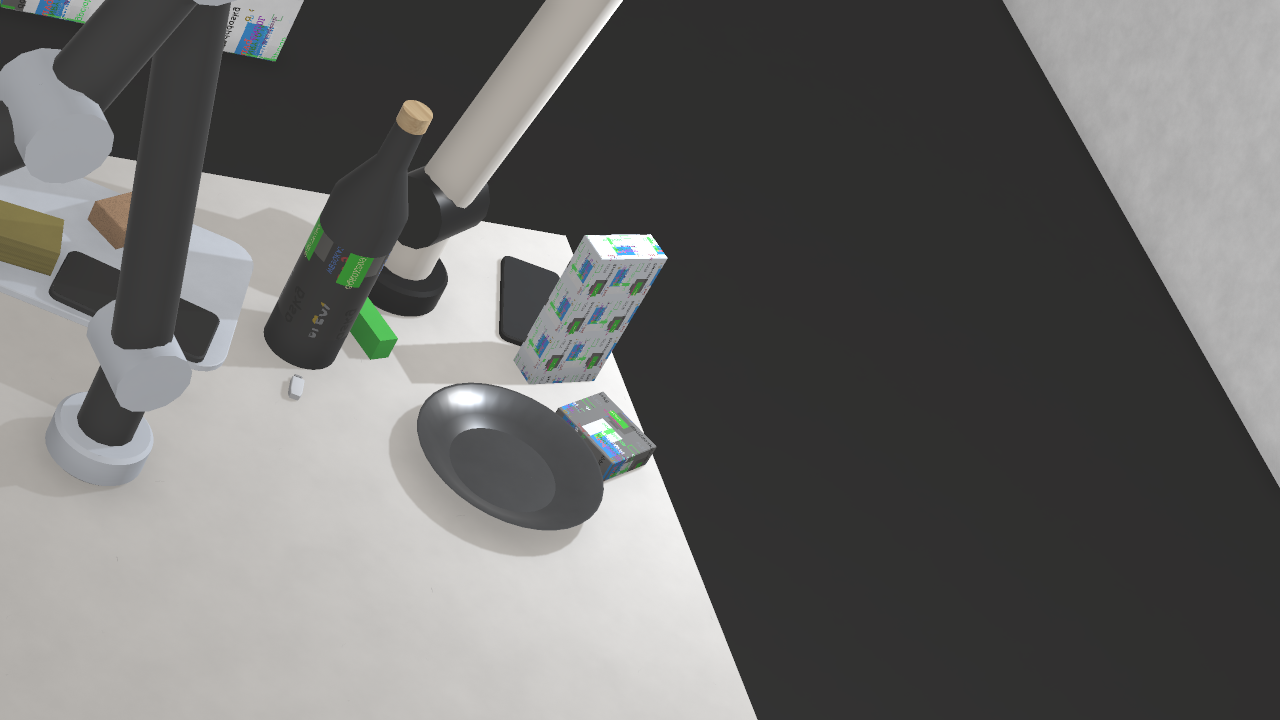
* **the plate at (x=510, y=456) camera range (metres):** 2.7
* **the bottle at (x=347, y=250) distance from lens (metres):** 2.6
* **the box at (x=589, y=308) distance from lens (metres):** 2.8
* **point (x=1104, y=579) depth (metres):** 4.7
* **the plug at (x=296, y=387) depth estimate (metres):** 2.7
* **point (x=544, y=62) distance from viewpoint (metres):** 2.6
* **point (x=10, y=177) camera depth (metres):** 2.6
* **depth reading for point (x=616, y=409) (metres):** 2.8
